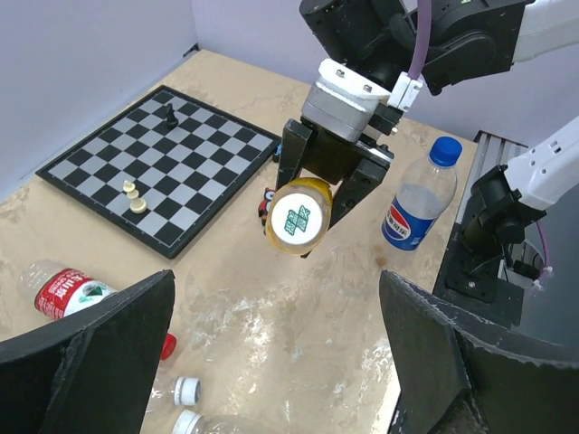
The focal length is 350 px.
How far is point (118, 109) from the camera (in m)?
0.769
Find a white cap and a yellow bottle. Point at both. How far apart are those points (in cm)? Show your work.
White cap: at (187, 386), depth ~ 40.3 cm
Yellow bottle: at (300, 208), depth ~ 20.0 cm
Gap in the image plane ~ 23.5 cm
Depth gap = 40.3 - 20.0 = 20.3 cm
Straight-line distance = sqrt(gap in the image plane**2 + depth gap**2) = sqrt(23.5**2 + 20.3**2) = 31.1 cm
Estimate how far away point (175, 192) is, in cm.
59.5
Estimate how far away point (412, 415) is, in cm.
10.8
